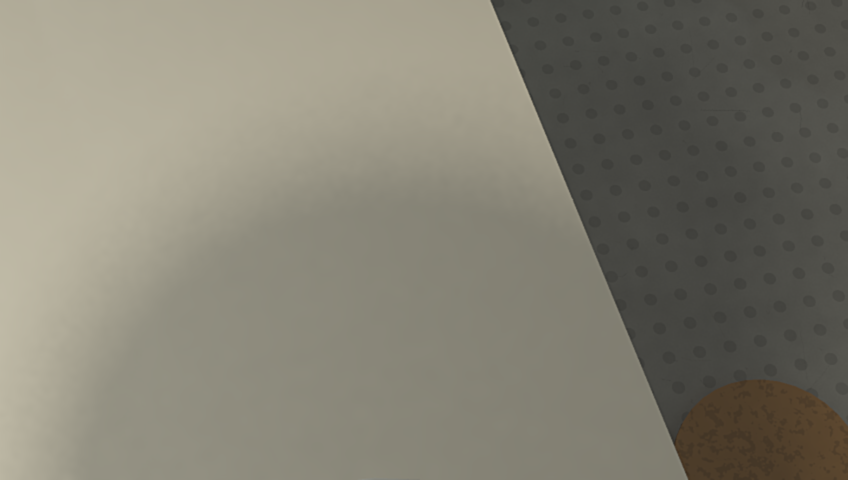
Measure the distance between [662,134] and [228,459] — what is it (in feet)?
1.86

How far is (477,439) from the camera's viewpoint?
0.784 feet

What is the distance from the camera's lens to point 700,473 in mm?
676

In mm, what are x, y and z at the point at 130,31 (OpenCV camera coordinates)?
(-58, -41, 273)

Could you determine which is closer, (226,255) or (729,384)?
(226,255)

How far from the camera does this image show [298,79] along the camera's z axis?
0.27 m

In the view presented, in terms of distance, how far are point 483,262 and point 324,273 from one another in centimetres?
2.9

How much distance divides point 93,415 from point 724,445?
0.50 metres

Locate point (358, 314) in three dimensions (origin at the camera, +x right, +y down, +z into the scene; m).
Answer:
(-0.012, 0.013, 0.248)

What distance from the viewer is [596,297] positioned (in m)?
0.25

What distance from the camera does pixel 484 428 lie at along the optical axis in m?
0.24

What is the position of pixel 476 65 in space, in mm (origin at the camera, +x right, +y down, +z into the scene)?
(10, -35, 275)

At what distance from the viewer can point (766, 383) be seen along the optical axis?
700 mm

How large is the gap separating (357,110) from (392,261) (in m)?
0.03

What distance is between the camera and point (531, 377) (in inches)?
9.65

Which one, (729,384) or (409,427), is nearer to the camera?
(409,427)

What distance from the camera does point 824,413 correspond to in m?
0.69

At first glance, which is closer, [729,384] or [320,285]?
[320,285]

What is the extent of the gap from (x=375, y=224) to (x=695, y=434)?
1.517 ft

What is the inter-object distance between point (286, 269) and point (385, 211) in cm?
2.2

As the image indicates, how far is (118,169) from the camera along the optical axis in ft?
0.85
